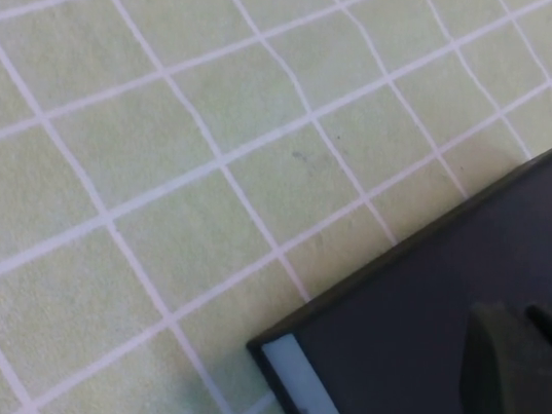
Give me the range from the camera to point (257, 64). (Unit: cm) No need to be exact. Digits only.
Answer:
25
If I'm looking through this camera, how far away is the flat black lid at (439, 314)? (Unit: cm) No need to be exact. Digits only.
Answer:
20
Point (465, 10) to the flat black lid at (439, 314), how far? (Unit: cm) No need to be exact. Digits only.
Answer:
18
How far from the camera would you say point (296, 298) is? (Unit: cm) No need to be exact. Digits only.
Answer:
22
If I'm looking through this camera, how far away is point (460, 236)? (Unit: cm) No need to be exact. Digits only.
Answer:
21
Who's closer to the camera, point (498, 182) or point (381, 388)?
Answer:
point (381, 388)
